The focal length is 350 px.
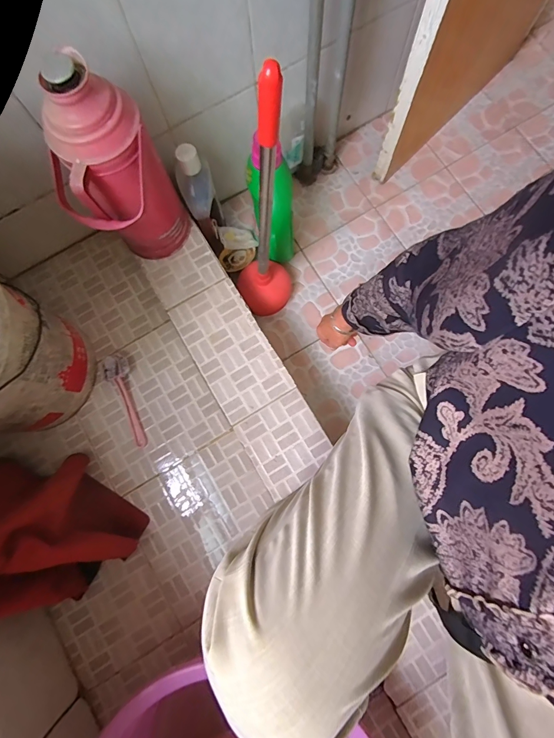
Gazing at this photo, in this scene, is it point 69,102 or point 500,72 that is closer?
point 69,102

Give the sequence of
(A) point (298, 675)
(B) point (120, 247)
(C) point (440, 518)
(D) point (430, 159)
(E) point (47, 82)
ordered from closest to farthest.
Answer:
(A) point (298, 675)
(C) point (440, 518)
(E) point (47, 82)
(B) point (120, 247)
(D) point (430, 159)

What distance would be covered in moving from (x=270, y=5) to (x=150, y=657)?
48.82 inches

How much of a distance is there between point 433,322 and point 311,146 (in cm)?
81.5

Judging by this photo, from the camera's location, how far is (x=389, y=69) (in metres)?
0.909

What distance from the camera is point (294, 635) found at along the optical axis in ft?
0.830

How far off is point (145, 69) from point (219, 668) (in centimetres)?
84.1

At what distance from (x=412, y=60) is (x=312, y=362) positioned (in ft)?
2.145

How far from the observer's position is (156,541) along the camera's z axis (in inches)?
29.10

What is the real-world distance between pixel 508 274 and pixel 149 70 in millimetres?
722

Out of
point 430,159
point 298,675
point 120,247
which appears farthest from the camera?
point 430,159

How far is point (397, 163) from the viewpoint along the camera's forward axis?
96.3 cm

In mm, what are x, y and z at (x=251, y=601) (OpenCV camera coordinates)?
(-20, 183, 277)

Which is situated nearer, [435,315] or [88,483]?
[435,315]

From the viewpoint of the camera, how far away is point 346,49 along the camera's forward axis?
2.240ft

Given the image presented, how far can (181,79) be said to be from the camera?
0.646 meters

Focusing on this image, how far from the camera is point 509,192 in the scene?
3.134ft

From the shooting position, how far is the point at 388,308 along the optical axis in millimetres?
476

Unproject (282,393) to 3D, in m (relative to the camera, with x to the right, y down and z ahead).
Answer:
(0.012, 0.053, 0.745)

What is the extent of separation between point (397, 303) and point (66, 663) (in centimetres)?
89.6

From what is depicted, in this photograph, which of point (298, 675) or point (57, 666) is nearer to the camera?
point (298, 675)

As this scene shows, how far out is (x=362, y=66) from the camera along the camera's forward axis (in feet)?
2.784

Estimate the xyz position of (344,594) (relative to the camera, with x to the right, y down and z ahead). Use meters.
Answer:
(0.053, 0.176, 0.274)
